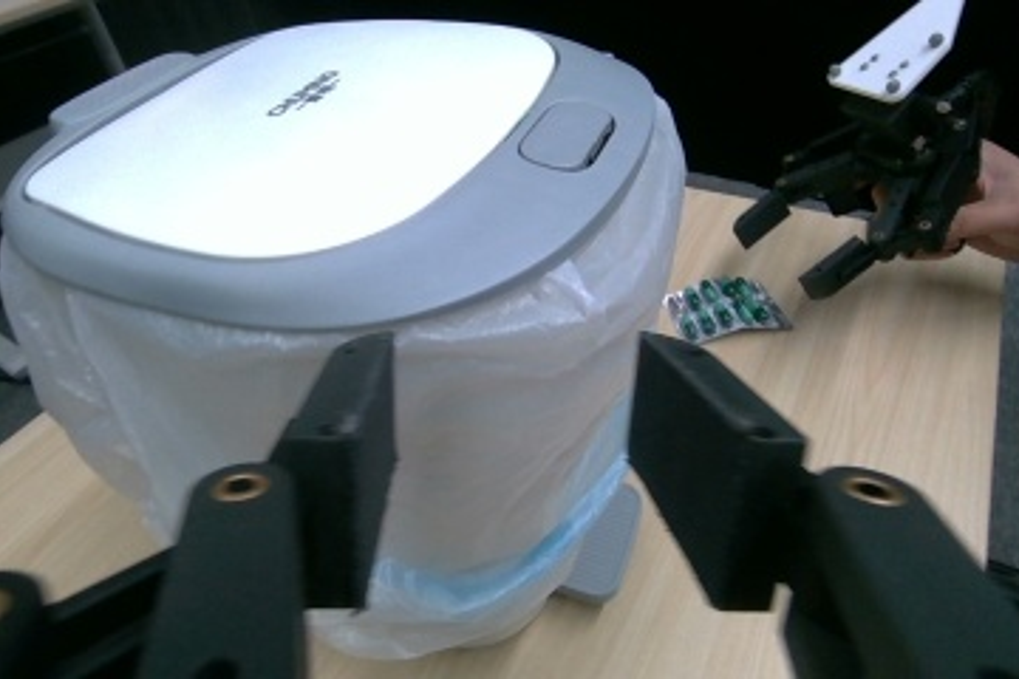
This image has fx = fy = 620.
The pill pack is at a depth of 46.1 cm.
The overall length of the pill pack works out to 7.7 cm.
